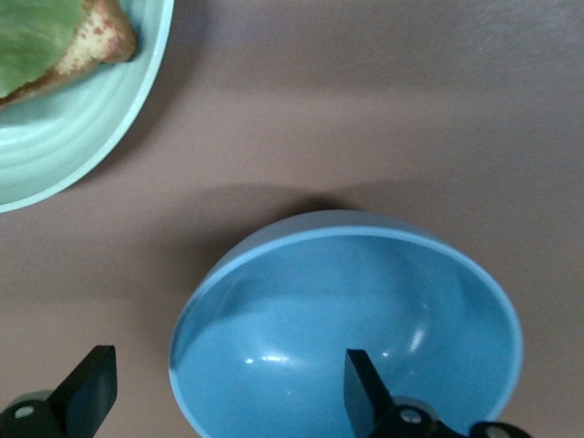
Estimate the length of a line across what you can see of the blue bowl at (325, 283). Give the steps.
True size ≈ 12.9 cm
Edges: (170, 370), (507, 296)
Size in pixels = sqrt((507 - 170)^2 + (370 - 296)^2) = 345 px
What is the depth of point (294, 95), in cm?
16.7
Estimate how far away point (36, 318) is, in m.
0.220
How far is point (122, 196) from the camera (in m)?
0.188
